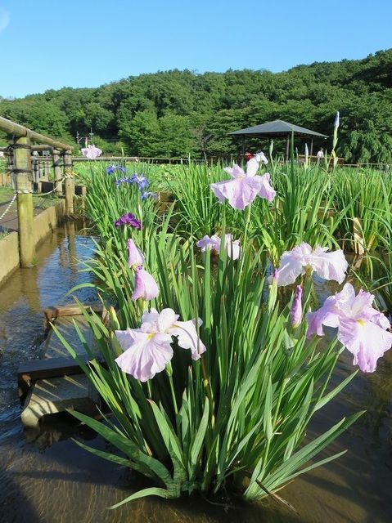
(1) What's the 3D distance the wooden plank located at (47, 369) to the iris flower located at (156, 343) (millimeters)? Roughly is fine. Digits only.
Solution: 543
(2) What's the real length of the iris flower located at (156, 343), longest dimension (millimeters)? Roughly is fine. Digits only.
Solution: 150
